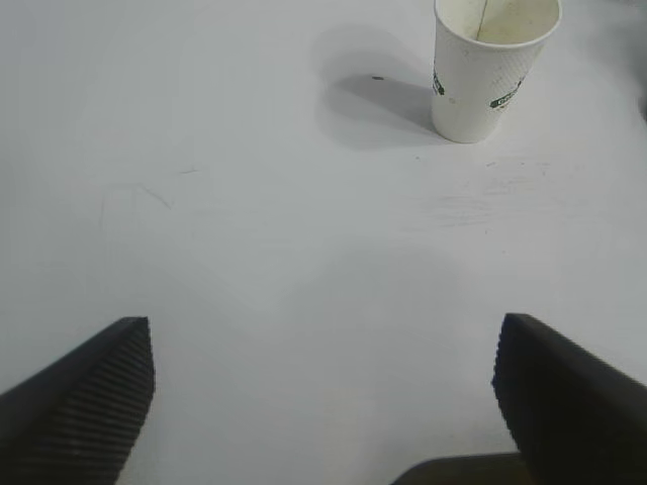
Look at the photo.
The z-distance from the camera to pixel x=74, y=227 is 42.1 centimetres.
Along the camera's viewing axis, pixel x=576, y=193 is 42.4 centimetres out.
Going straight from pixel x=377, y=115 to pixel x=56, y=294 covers 30.0 centimetres.
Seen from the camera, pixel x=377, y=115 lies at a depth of 47.1 centimetres.
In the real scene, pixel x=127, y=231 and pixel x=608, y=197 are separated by 38.4 centimetres, point to point.
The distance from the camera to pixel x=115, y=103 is 48.6 centimetres.
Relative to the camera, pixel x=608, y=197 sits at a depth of 42.1 centimetres.
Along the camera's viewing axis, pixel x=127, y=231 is 41.7 centimetres out.
